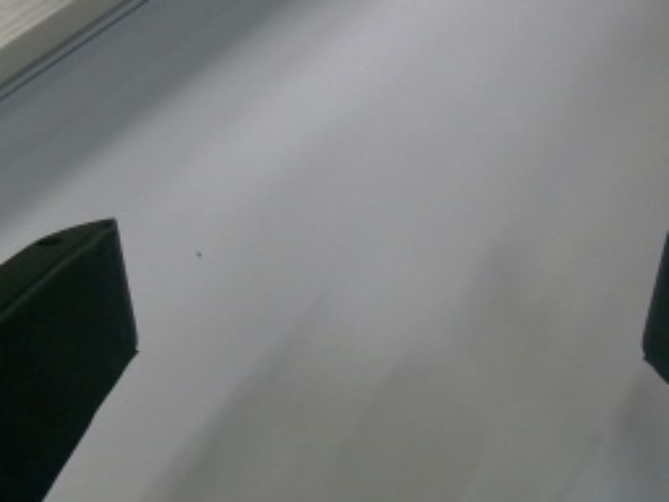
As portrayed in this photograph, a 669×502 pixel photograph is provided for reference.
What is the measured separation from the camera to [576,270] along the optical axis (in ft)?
0.470

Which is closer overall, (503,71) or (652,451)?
(652,451)

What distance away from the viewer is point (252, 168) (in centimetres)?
16.4

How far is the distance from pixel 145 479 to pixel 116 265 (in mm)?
57

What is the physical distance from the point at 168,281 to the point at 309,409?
0.050 meters

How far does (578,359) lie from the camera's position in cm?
13.1

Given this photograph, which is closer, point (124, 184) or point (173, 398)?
point (173, 398)

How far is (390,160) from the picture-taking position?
16.4 centimetres

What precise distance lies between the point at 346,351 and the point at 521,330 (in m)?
0.043

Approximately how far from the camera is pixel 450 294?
0.464ft

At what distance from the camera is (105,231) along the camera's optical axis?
0.089 meters

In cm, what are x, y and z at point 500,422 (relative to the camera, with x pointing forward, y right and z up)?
(12.5, 3.7, -3.8)

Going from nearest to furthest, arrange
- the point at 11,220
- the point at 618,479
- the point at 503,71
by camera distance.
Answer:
the point at 618,479 < the point at 11,220 < the point at 503,71

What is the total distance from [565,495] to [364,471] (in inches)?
1.68

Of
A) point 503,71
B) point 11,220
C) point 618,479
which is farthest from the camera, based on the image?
point 503,71

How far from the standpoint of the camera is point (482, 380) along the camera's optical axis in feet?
0.427

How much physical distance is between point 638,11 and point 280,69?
124mm

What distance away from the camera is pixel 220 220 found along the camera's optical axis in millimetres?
156

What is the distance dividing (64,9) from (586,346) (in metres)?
0.183

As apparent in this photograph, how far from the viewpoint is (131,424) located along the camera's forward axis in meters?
0.129

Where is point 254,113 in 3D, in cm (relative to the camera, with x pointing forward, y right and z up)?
(17.5, -2.4, 4.2)

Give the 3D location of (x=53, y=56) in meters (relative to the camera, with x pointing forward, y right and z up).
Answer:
(0.186, -0.091, 0.063)

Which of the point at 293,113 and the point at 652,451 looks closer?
the point at 652,451
